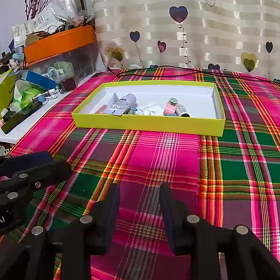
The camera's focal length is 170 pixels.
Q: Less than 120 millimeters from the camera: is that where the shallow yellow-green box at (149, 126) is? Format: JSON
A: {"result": false}
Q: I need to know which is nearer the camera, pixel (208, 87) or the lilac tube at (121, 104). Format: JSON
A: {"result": "lilac tube at (121, 104)"}
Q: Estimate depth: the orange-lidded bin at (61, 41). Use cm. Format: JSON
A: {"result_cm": 44.7}
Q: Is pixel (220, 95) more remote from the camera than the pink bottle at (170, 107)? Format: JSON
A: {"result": true}
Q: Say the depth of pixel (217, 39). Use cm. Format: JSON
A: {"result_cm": 45.5}
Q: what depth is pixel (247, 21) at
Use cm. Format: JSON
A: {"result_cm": 37.3}
